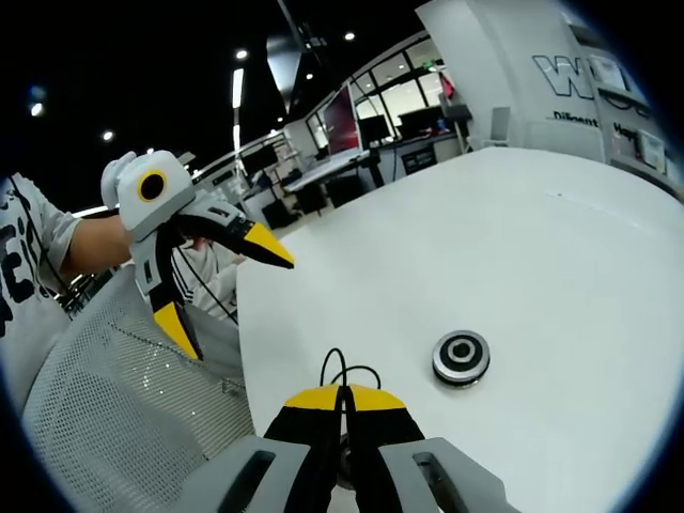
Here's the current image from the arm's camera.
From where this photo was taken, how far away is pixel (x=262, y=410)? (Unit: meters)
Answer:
0.167 meters.
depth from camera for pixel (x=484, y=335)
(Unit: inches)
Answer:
6.1 inches from the camera.
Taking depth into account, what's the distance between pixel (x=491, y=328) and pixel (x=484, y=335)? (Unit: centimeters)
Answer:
Around 0.9 centimeters.
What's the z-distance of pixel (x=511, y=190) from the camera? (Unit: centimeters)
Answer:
35.0 centimeters, roughly.
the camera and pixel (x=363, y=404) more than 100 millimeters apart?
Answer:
nope
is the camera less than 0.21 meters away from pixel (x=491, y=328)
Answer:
yep
